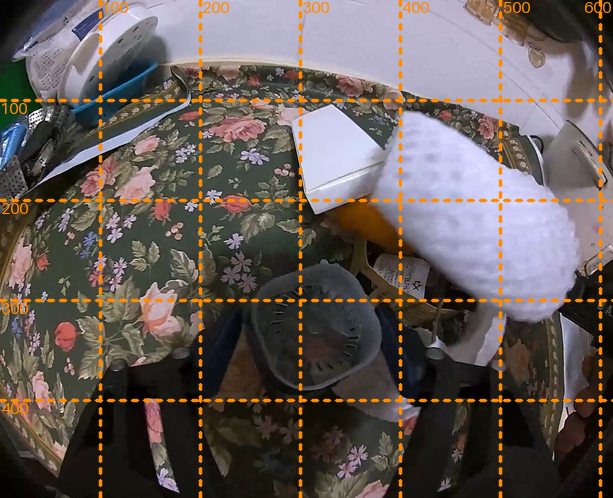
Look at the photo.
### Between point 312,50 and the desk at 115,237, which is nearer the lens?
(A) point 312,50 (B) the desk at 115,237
B

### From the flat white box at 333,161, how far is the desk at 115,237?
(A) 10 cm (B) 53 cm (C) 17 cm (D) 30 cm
C

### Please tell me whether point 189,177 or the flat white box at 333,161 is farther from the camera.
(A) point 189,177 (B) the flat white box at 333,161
A

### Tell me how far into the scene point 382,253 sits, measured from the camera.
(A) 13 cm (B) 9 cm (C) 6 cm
A

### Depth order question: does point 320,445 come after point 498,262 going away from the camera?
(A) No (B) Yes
B

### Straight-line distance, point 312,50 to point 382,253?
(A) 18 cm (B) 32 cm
B

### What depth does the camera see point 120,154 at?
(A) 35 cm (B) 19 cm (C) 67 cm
B

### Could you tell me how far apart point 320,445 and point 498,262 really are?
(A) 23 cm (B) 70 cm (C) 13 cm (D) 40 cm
C

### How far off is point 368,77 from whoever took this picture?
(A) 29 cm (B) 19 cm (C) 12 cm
A

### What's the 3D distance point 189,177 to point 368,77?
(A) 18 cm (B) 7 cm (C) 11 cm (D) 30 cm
D

